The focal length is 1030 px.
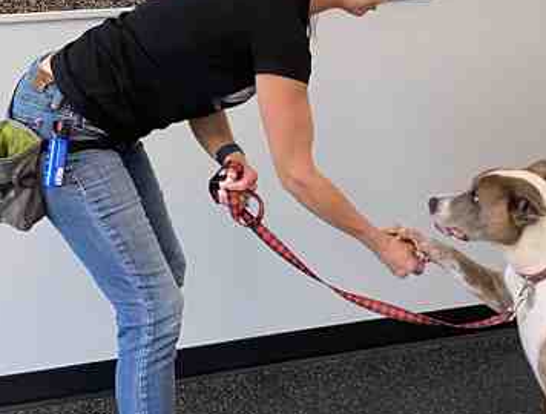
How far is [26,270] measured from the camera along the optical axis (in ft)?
10.4

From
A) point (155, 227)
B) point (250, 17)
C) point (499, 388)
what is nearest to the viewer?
point (250, 17)

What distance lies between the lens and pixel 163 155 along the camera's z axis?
3.20m

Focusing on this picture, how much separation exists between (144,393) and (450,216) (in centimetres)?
80

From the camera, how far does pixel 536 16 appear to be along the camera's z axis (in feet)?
11.1

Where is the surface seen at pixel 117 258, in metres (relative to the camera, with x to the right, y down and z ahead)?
(-0.32, 0.11, 2.15)

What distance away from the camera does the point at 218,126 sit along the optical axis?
2482 mm

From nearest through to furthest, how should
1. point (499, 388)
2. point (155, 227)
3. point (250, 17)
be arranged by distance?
point (250, 17)
point (155, 227)
point (499, 388)

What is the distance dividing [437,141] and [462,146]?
0.29 feet

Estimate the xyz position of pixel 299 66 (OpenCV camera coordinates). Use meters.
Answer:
(0.05, -0.27, 1.97)

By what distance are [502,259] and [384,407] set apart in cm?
74

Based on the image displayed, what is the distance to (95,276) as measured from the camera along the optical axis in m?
2.23

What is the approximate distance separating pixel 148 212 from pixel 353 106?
1.07 m

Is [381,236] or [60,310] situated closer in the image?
[381,236]

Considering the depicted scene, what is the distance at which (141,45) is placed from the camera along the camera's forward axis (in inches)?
83.2

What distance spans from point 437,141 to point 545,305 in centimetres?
123

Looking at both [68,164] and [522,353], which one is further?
[522,353]

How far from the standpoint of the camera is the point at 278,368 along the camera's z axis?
335cm

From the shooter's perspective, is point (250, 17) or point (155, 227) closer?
point (250, 17)

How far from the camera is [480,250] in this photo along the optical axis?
344 cm

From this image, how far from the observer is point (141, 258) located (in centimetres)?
216

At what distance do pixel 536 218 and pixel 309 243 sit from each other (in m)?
1.20

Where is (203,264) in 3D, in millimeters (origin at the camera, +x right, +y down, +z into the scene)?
(-221, 184, 3291)
